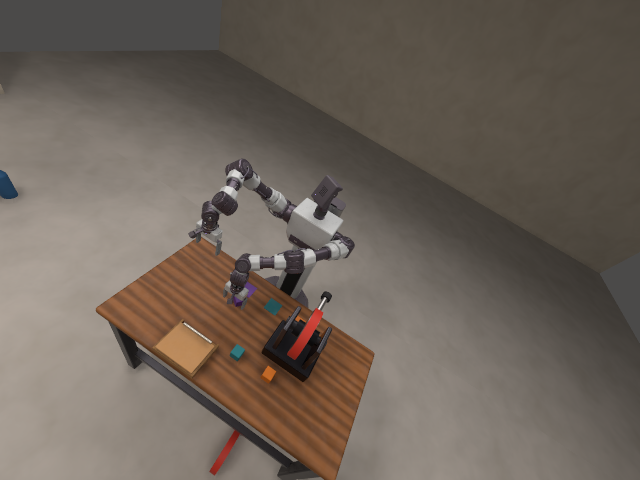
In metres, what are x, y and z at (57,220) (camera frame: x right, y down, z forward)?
(-2.225, -0.165, 2.215)

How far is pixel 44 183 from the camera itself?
240.0cm

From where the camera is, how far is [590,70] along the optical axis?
4.052 meters

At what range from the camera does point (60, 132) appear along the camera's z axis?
2.874 metres

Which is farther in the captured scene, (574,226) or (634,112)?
(574,226)

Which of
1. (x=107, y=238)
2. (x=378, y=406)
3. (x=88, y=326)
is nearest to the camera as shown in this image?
(x=88, y=326)

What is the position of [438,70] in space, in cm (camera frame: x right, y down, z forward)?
(219.1, -313.4, 483.2)

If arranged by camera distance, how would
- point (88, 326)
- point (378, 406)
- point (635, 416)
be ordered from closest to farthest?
point (88, 326)
point (378, 406)
point (635, 416)

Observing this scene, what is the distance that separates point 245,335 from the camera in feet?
4.399

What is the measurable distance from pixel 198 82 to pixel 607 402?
7.645 m

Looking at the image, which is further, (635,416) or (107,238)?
(635,416)

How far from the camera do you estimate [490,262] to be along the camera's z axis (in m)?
4.252

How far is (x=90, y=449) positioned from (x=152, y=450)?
309 millimetres

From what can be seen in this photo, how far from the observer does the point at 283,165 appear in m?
4.005

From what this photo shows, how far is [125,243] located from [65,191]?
0.820 metres

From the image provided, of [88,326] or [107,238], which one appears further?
[107,238]

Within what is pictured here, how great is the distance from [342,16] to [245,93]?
2.359 m

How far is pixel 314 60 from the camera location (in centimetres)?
562.4

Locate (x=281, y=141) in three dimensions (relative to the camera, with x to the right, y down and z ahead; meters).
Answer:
(-0.660, -1.689, 4.480)

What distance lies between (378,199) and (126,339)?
3743 millimetres

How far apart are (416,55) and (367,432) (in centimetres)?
584.1

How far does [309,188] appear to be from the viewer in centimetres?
384.1

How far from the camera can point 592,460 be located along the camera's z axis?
2.491 m
